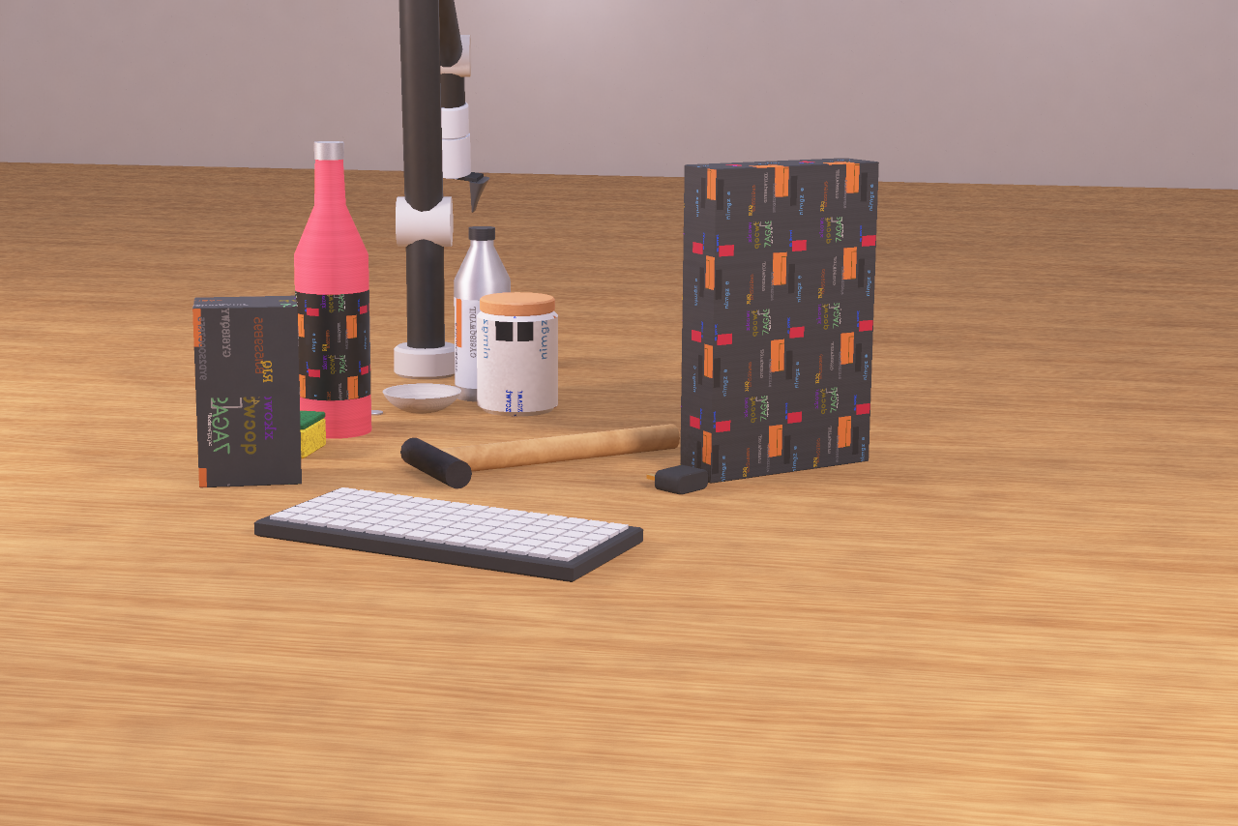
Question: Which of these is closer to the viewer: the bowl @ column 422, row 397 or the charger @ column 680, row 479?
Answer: The charger

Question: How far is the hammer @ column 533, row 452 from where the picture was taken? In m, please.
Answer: Roughly 1.91 m

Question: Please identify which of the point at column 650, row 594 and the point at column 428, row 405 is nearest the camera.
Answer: The point at column 650, row 594

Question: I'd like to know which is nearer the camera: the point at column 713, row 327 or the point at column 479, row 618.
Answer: The point at column 479, row 618

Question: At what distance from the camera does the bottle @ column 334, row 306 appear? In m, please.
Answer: Roughly 2.00 m

